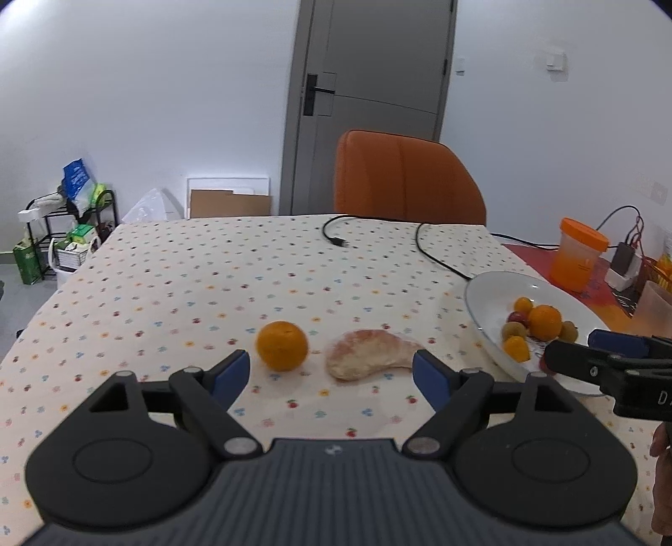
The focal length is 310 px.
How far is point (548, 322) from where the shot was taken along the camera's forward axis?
277 mm

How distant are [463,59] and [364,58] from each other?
1.809 ft

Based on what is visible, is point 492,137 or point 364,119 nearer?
point 492,137

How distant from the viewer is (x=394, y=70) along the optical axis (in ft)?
4.636

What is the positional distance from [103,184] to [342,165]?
162.7 centimetres

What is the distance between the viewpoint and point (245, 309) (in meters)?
0.294

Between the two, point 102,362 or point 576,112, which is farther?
point 576,112

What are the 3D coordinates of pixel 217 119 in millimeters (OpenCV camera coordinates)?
(-610, -836, 1406)

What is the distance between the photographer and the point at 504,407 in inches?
3.27

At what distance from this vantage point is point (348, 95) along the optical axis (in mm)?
1455

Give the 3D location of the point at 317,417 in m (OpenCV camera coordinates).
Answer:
(-0.011, 0.094, 0.200)

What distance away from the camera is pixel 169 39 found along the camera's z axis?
109.7 cm

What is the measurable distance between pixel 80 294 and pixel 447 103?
1.883m

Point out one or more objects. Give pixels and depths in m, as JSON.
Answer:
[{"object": "spotted bench", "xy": [189, 286], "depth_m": 0.315}, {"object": "peeled pomelo wedge", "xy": [370, 354], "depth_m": 0.242}, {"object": "mandarin", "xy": [282, 345], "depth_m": 0.220}]

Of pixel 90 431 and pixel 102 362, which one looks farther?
pixel 102 362

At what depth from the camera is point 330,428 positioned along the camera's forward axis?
0.193 metres

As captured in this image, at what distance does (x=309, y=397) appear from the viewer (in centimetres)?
21.5

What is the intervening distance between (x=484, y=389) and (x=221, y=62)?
1748mm
